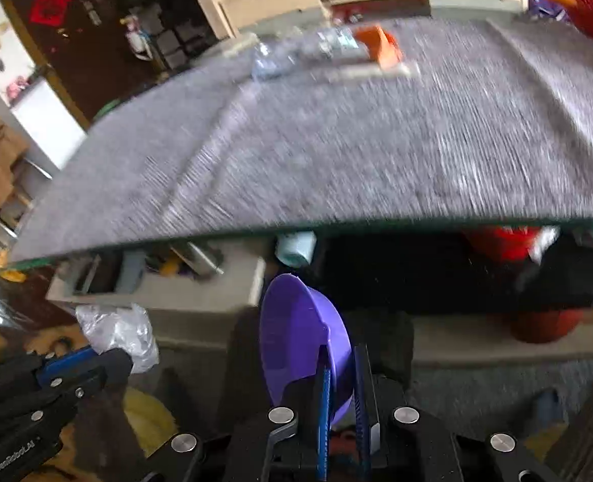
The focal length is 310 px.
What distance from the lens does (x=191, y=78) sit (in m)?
0.464

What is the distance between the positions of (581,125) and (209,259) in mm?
409

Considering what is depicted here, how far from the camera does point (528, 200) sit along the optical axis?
13.2cm

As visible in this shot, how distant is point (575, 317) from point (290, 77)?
438 millimetres

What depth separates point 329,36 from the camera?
1.033 ft

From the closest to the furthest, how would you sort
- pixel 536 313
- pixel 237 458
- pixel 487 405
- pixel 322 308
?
pixel 237 458
pixel 322 308
pixel 536 313
pixel 487 405

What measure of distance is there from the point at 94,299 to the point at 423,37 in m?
0.626

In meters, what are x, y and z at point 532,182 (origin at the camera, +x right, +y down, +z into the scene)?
(0.129, -0.037, 0.137)

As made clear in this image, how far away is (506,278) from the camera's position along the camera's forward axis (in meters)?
0.279

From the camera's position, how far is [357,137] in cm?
20.5

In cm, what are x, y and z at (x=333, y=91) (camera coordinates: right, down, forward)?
(2.9, -13.6, 25.9)

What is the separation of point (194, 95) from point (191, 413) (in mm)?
547

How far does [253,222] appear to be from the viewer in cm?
18.5

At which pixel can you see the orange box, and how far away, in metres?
(380, 47), 0.254 metres

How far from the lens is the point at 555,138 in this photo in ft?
0.491

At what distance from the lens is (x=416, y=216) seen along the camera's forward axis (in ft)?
0.492

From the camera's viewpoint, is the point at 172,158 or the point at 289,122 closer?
the point at 289,122

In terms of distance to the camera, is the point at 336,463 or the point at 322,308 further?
the point at 336,463
